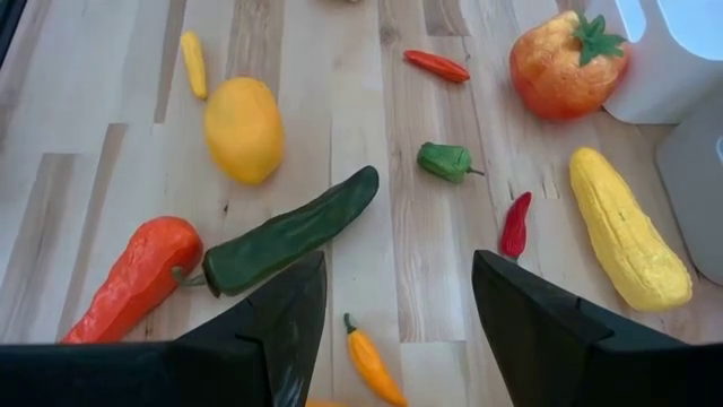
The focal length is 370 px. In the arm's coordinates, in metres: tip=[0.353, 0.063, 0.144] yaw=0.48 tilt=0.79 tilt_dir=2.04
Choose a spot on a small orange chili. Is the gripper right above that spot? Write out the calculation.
Small orange chili: at (373, 364)
Where the gripper would land: (379, 325)
Offset right in the image ≈ -0.004 m
Offset up in the image ≈ -0.024 m
Image right, in the arm's axes = (cos(yaw), sin(yaw)) = (cos(0.48), sin(0.48)) = (0.887, 0.462)
Image up, in the arm's axes = (-sin(yaw), cos(yaw)) = (-0.462, 0.887)
Move = offset right · image right + offset up · image up = -0.004 · (0.887, 0.462) + (-0.024) · (-0.462, 0.887) = (0.008, -0.023) m
New position = tip + move = (0.353, 0.063) + (0.008, -0.023) = (0.361, 0.040) m
Distance to move = √(0.008² + (-0.023)²) = 0.024 m
Lined up (within 0.02 m)? 0.024 ≥ 0.02, so no
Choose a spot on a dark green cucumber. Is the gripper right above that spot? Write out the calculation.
Dark green cucumber: at (287, 231)
Where the gripper would land: (379, 325)
Offset right in the image ≈ -0.059 m
Offset up in the image ≈ 0.053 m
Image right, in the arm's axes = (cos(yaw), sin(yaw)) = (cos(0.48), sin(0.48)) = (0.887, 0.462)
Image up, in the arm's axes = (-sin(yaw), cos(yaw)) = (-0.462, 0.887)
Move = offset right · image right + offset up · image up = -0.059 · (0.887, 0.462) + 0.053 · (-0.462, 0.887) = (-0.077, 0.020) m
New position = tip + move = (0.353, 0.063) + (-0.077, 0.020) = (0.276, 0.083) m
Distance to move = √((-0.077)² + 0.020²) = 0.080 m
Lined up (within 0.02 m)? 0.080 ≥ 0.02, so no
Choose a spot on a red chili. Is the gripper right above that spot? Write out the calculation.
Red chili: at (516, 226)
Where the gripper would land: (379, 325)
Offset right in the image ≈ 0.097 m
Offset up in the image ≈ 0.067 m
Image right, in the arm's axes = (cos(yaw), sin(yaw)) = (cos(0.48), sin(0.48)) = (0.887, 0.462)
Image up, in the arm's axes = (-sin(yaw), cos(yaw)) = (-0.462, 0.887)
Move = offset right · image right + offset up · image up = 0.097 · (0.887, 0.462) + 0.067 · (-0.462, 0.887) = (0.055, 0.104) m
New position = tip + move = (0.353, 0.063) + (0.055, 0.104) = (0.408, 0.167) m
Distance to move = √(0.055² + 0.104²) = 0.118 m
Lined up (within 0.02 m)? 0.118 ≥ 0.02, so no
